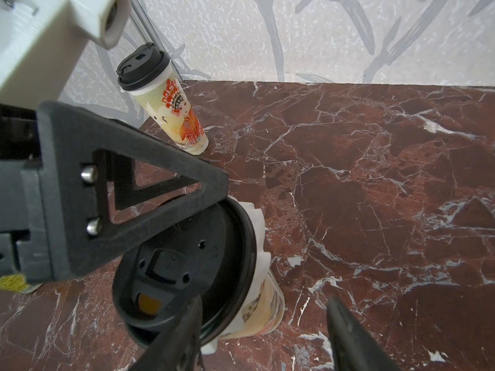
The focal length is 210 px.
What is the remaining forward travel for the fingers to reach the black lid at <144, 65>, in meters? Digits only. 0.297
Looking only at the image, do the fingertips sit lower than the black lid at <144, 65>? yes
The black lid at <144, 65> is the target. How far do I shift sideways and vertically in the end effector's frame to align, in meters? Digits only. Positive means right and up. [-0.183, 0.101]
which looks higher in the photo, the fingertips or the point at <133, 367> the fingertips
